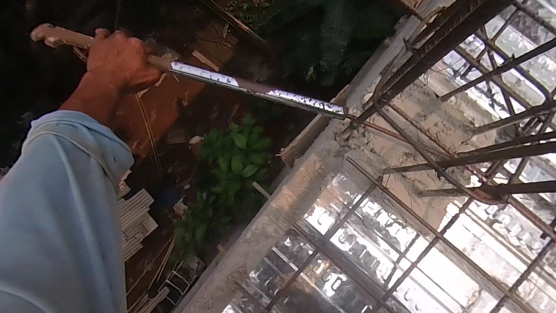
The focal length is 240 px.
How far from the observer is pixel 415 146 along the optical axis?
0.309 metres

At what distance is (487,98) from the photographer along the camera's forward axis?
0.482m

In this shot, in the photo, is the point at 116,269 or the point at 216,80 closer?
the point at 116,269

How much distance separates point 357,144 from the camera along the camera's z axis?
501mm

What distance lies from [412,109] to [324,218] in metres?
0.293

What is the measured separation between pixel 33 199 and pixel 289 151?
0.695m

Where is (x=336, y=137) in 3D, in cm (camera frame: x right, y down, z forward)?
(13.2, -4.3, 53.8)

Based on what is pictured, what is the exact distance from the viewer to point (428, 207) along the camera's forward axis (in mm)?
481

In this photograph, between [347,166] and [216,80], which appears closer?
[216,80]

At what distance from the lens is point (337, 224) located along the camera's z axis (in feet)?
1.499

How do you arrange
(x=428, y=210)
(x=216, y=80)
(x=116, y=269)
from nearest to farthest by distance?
(x=116, y=269) → (x=216, y=80) → (x=428, y=210)

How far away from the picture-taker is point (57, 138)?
0.246 m

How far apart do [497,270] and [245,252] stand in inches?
20.54

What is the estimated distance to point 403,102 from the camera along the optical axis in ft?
1.643

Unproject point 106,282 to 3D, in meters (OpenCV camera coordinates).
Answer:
(-0.140, 0.103, 0.196)

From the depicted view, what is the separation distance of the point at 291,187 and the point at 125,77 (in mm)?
363

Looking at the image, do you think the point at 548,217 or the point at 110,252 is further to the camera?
the point at 548,217

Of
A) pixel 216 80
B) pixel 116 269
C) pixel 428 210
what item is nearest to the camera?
pixel 116 269

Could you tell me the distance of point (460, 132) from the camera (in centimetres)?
47.2

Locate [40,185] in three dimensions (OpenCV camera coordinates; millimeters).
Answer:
(-207, 25, 208)

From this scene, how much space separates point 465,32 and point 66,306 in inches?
13.39

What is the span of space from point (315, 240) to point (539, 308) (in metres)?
0.489

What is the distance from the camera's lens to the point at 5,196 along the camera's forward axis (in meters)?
0.192
